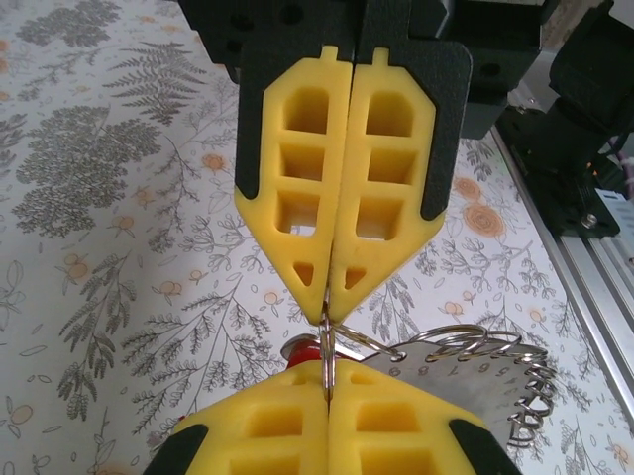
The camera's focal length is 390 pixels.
**Question:** So how far away from us is the spot at (35, 21) in this picture?
**Answer:** Roughly 43.3 cm.

**Question:** So how far away from us is the spot at (296, 392) in this picture?
**Answer:** Roughly 7.4 cm.

**Question:** So how far away from us is the spot at (204, 381) in this picture?
**Answer:** Roughly 22.7 cm.

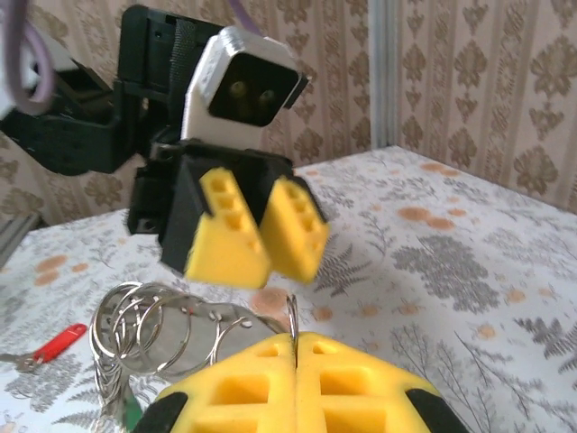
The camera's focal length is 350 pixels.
**Question:** So how far away from us is the spot at (525, 340) in this picture?
**Answer:** Roughly 27.2 cm.

**Question:** So how far away from us is the spot at (123, 249) in this picture?
**Answer:** Roughly 48.8 cm.

**Question:** So how far away from us is the spot at (43, 105) in this picture?
**Answer:** Roughly 22.9 cm.

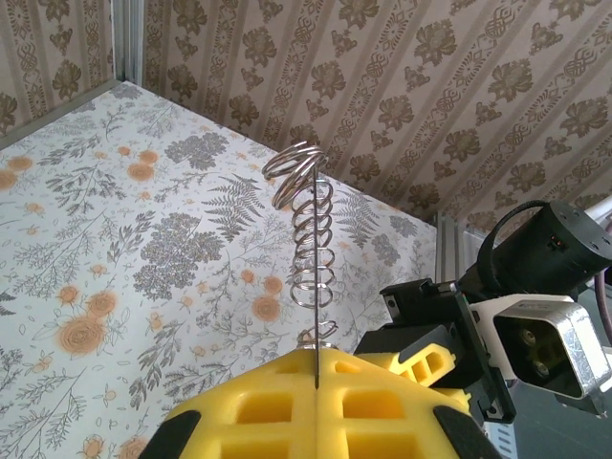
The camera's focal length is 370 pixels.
**Question:** So how far away from us is the spot at (154, 44) in this picture?
**Answer:** Roughly 74.4 cm.

**Question:** So how far away from us is the spot at (165, 316) in this picture?
**Answer:** Roughly 45.9 cm.

**Question:** So how far away from us is the spot at (165, 414) in this picture?
**Answer:** Roughly 39.1 cm.

